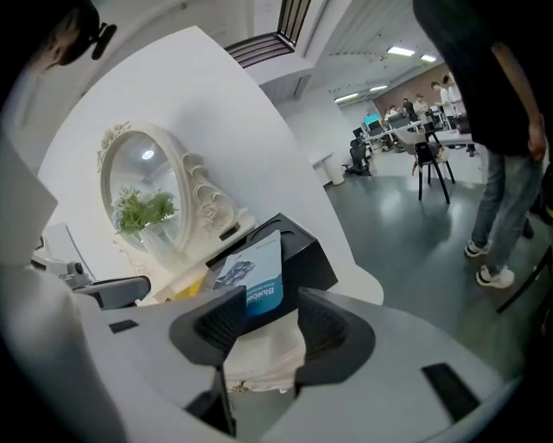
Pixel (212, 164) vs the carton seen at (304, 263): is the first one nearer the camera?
no
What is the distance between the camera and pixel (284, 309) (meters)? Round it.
It's roughly 0.17 m from the lens.
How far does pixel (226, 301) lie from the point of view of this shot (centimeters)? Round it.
The depth is 8 cm.
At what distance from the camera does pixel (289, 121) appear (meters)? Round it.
2.67 m from the camera.
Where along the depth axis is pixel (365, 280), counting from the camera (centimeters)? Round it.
Looks like 15 cm.
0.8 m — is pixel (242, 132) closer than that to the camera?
yes
